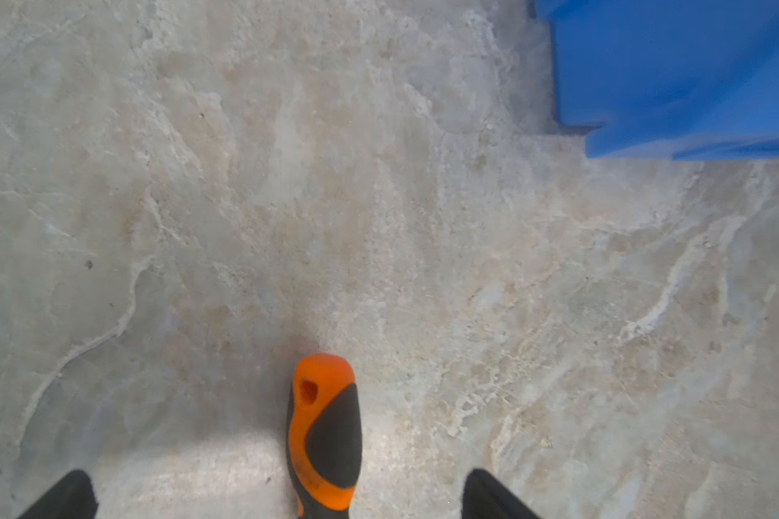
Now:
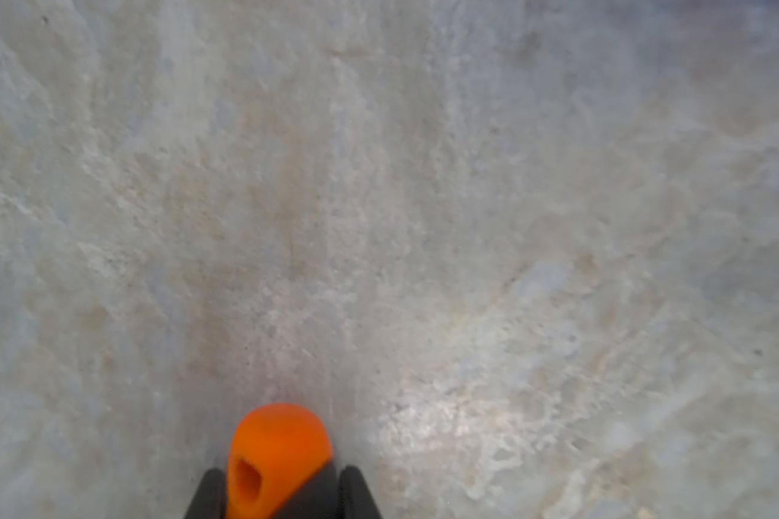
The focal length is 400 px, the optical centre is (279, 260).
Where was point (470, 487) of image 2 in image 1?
[449, 428]
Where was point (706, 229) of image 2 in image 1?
[569, 271]
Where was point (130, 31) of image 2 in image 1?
[256, 128]
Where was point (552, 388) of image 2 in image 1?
[494, 363]
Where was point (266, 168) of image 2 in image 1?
[335, 221]
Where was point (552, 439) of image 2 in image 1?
[494, 396]
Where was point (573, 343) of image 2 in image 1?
[505, 336]
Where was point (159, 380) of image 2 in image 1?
[260, 358]
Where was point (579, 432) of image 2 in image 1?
[509, 391]
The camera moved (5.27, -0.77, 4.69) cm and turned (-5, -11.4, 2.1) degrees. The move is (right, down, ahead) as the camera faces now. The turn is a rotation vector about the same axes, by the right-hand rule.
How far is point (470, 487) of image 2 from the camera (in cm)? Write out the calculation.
Same point in image 1: (449, 428)
Lens distortion: small, but non-square pixels can throw off triangulation
Depth by eye ≈ 10.2 cm
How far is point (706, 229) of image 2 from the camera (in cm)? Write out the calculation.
Same point in image 1: (569, 271)
Lens distortion: small
With the camera's turn undone = (569, 271) rotated by (5, 11.4, -2.1) degrees = (714, 220)
Shift in y = 220 − 229 = -9 px, too small to triangulate
Depth by eye ≈ 9.7 cm
